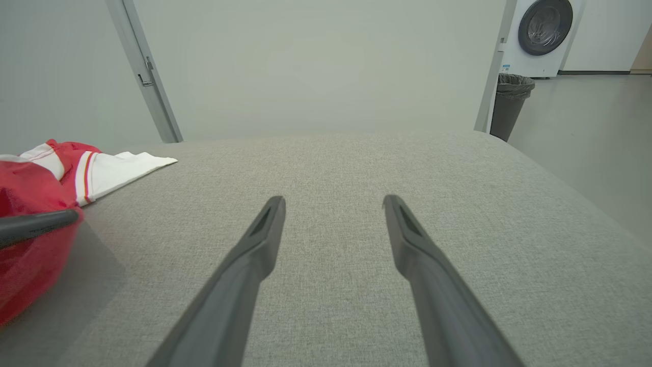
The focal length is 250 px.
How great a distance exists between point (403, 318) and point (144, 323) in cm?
18.9

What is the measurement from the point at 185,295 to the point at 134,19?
2.342 ft

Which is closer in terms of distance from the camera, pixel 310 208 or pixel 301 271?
pixel 301 271

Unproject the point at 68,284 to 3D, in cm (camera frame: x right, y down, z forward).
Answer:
(-21.9, 8.7, 20.3)

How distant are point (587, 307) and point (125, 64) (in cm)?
94.2

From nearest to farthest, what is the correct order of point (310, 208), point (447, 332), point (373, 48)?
point (447, 332)
point (310, 208)
point (373, 48)

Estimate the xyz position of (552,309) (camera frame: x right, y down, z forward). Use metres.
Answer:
(0.167, 0.094, 0.177)

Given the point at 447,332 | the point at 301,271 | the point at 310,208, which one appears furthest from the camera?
the point at 310,208

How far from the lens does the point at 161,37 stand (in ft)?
2.004

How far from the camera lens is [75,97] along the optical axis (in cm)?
68.0

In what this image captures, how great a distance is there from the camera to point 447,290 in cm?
6.5

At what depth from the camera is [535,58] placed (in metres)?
2.663

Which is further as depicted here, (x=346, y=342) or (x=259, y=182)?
(x=259, y=182)

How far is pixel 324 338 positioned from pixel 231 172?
238mm

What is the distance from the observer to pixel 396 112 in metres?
0.705

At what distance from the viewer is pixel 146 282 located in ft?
0.671

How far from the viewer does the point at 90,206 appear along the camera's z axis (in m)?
0.283

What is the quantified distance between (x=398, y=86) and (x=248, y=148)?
1.478 ft

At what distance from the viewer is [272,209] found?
0.307 feet

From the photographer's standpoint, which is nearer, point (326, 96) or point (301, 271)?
point (301, 271)

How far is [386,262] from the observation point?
0.214 metres

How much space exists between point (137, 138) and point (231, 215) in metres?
0.702

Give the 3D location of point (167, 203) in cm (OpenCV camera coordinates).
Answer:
(-17.8, 2.4, 28.2)
